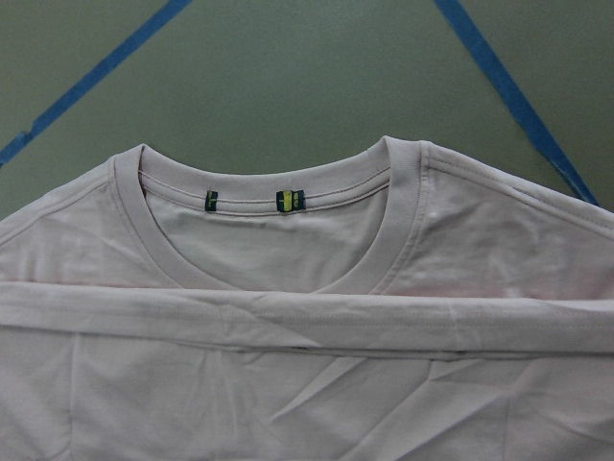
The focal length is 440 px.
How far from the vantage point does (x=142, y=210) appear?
0.28 meters

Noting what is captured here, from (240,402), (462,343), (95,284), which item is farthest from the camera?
(95,284)

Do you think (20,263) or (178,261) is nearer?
(178,261)

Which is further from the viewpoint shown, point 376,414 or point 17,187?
point 17,187

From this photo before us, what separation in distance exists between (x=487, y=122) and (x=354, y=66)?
7.9cm

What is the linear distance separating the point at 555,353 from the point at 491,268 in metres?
0.05

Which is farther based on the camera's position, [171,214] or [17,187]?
[17,187]

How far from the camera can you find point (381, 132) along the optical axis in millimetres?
247

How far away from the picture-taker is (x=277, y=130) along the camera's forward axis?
0.26m

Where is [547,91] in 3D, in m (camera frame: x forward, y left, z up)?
(0.226, -0.122, 0.070)

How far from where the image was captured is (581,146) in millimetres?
223

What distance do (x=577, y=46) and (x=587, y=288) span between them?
0.401ft

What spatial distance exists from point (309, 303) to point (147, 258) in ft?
0.36

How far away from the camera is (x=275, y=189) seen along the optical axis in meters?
0.26

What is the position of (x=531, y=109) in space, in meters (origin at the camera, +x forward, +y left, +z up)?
(0.228, -0.115, 0.062)

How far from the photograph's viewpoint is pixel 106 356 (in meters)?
0.29

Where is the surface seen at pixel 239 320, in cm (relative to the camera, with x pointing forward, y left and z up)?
(27.0, 4.2, -5.5)

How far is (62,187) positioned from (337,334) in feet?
0.67

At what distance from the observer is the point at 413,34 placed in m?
0.24

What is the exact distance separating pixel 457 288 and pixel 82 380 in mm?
249

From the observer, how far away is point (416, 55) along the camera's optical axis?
241mm

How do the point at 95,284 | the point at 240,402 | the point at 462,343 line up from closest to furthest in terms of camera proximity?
the point at 462,343, the point at 240,402, the point at 95,284

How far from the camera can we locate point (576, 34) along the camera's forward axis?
22.2 centimetres
